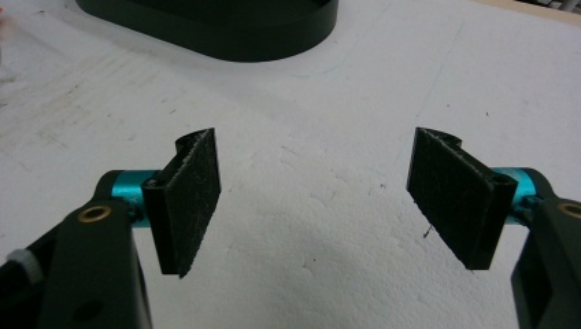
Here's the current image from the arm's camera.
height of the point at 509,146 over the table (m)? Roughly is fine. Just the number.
0.00

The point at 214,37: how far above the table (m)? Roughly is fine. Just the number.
0.02

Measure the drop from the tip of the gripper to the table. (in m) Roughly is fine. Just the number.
0.05

